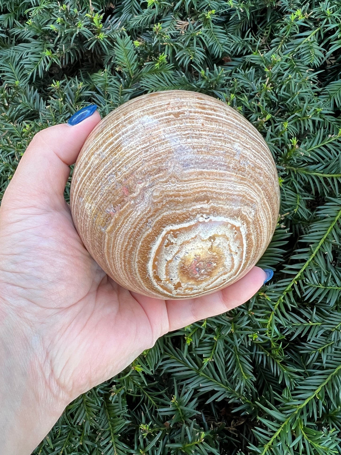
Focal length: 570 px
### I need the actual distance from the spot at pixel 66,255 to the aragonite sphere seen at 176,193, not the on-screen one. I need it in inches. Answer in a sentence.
It's about 3.5 inches.

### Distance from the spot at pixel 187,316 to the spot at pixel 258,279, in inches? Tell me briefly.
Estimated: 1.9 inches.

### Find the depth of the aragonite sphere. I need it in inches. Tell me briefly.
Approximately 10.1 inches.

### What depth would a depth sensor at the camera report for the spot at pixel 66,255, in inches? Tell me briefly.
12.4 inches from the camera.

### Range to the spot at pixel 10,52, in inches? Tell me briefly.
Close to 15.1 inches.

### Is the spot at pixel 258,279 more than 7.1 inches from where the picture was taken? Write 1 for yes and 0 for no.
1

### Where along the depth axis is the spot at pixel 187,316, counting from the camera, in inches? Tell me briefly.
13.1 inches.

